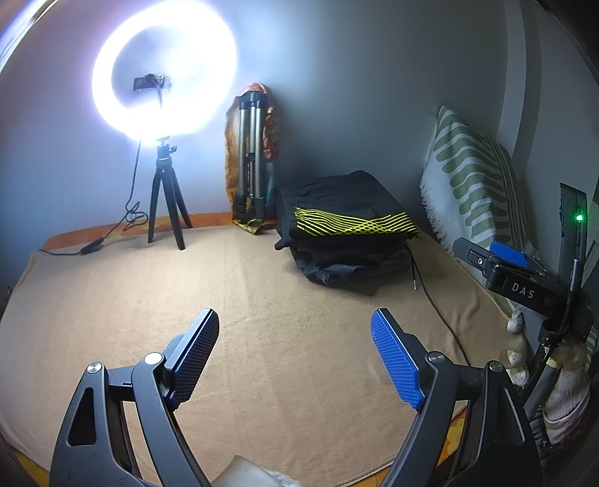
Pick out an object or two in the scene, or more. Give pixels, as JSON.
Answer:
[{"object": "ring light", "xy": [165, 70]}]

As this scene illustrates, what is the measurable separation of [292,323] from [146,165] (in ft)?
1.455

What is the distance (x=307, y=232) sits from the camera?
33.7 cm

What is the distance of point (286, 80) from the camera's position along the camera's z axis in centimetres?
40.6

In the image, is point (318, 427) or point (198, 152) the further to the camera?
point (198, 152)

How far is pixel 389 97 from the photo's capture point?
0.450 meters

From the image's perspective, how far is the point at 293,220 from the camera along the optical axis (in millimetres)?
341

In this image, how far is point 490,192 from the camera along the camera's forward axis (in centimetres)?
45.6

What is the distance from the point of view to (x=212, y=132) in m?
0.412

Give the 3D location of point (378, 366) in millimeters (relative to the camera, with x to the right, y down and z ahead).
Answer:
(114, 161, 276)

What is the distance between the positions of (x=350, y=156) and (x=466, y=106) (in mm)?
484

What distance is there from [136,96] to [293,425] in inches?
23.10

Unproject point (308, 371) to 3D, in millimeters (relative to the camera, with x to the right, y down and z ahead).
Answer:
(15, 148, 257)

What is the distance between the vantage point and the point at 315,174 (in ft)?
1.764

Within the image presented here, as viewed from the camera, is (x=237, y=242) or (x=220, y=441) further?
(x=237, y=242)

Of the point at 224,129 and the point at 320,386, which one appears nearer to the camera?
the point at 320,386

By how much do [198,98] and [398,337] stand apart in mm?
496

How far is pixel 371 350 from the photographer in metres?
0.290
